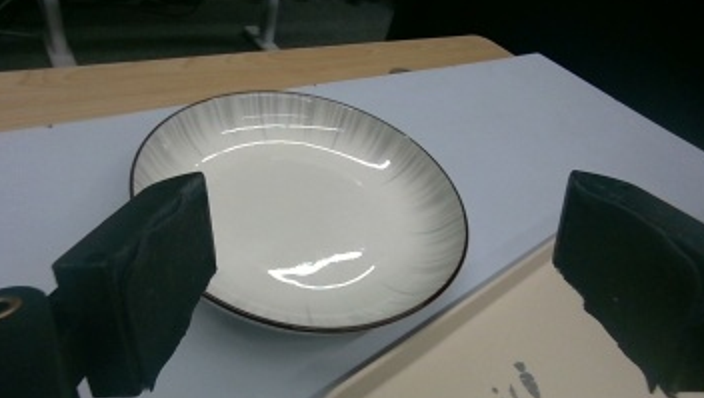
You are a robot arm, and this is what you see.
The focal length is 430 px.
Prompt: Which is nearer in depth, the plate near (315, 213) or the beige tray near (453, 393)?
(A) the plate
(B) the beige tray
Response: (B) the beige tray

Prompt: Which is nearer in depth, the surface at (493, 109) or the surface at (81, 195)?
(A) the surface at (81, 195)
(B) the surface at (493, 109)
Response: (A) the surface at (81, 195)

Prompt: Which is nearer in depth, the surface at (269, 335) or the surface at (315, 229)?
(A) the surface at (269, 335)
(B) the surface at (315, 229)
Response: (A) the surface at (269, 335)

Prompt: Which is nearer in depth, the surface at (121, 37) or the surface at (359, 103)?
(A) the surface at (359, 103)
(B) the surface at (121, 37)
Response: (A) the surface at (359, 103)

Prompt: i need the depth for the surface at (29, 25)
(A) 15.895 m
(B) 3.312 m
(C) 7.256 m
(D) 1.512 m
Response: (D) 1.512 m

